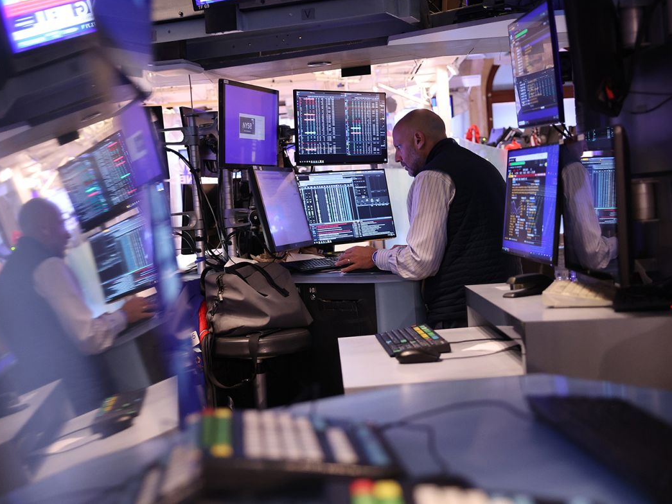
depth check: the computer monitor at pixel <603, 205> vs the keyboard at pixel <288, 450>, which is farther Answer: The computer monitor is deeper.
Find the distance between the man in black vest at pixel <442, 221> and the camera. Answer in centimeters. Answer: It's 316.9 centimeters away.
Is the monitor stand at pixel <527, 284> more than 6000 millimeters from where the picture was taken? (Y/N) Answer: N.
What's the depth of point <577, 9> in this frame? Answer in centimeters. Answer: About 228.7 centimeters.
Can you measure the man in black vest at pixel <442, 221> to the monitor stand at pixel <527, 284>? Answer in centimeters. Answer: Estimated: 64.6 centimeters.
